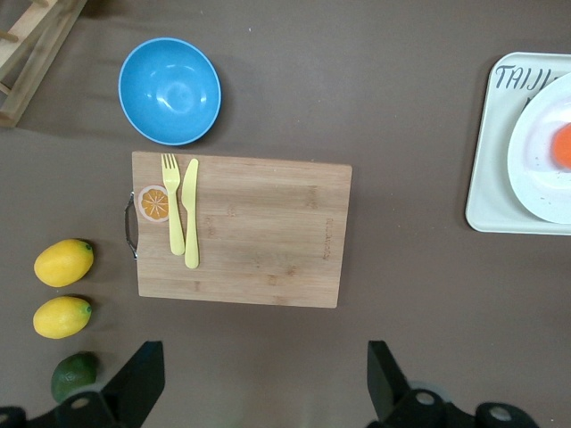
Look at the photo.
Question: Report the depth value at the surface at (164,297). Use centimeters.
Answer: 56.8 cm from the camera.

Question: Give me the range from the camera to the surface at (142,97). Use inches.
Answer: It's roughly 18.7 in from the lens.

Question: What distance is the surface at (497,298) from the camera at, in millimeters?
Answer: The depth is 583 mm.

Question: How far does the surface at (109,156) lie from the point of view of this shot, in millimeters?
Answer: Somewhere near 519 mm.

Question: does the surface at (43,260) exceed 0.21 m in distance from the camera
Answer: Yep

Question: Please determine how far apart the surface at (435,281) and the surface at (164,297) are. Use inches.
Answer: Close to 17.8 in.

